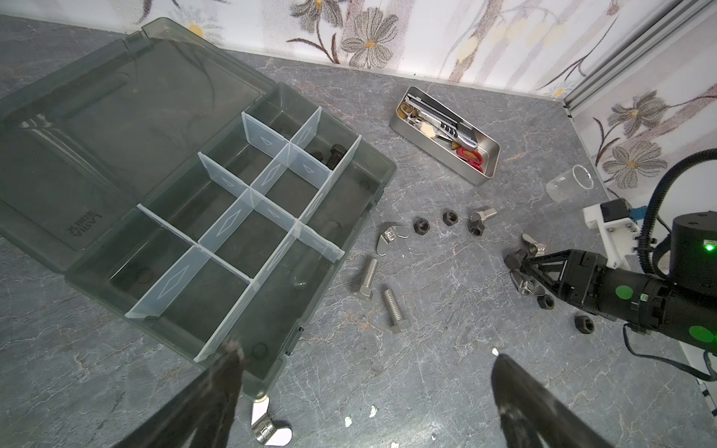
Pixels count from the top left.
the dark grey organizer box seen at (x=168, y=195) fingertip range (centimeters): 28.8
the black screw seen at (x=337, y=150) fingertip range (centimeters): 30.6
